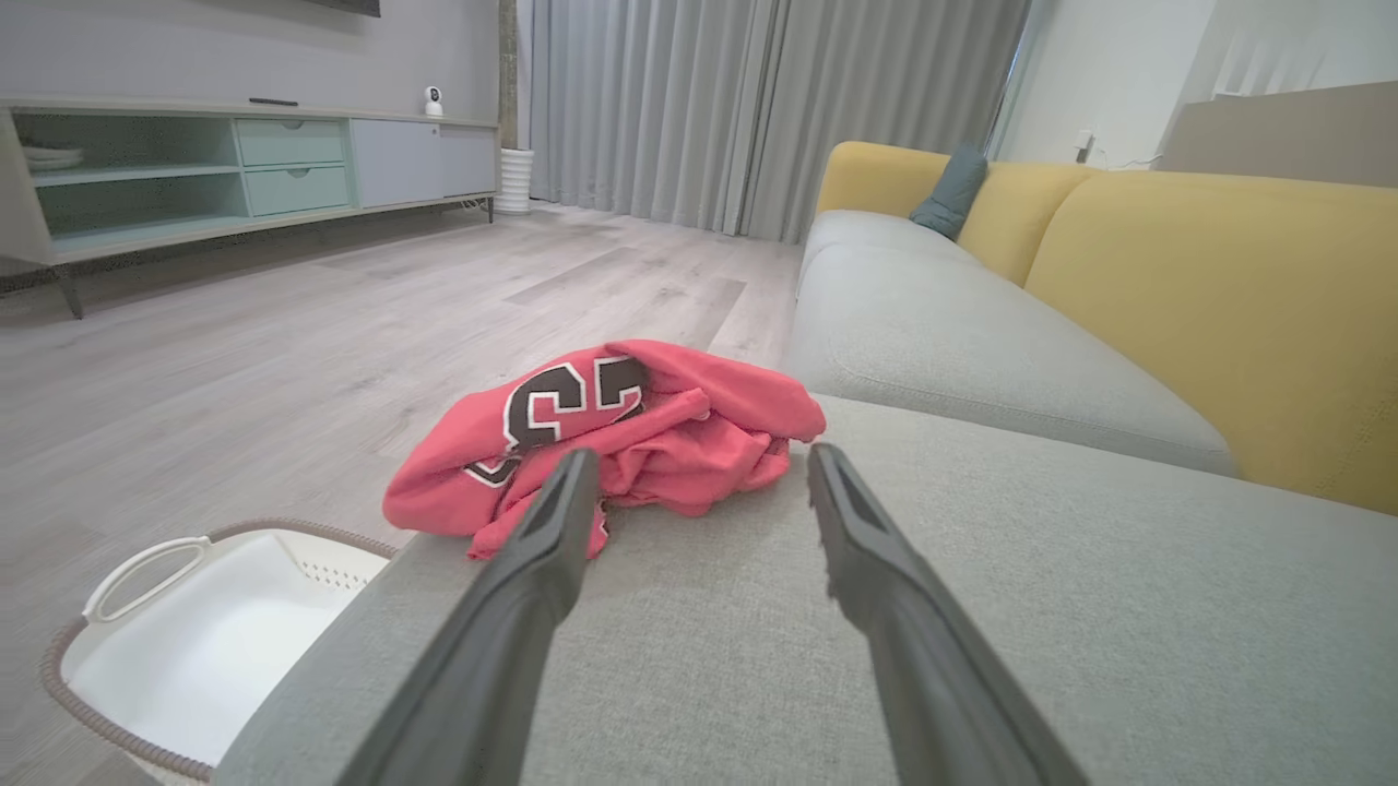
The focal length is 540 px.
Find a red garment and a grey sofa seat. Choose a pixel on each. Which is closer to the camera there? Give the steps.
Red garment: at (686, 416), depth ≈ 28.7 cm
Grey sofa seat: at (924, 336), depth ≈ 78.4 cm
Depths: 28.7 < 78.4
Closer: red garment
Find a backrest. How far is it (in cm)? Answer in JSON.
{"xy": [1225, 271], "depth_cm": 80.2}
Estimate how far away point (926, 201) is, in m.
2.442
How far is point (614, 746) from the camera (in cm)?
21.0
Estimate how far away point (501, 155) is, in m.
3.012
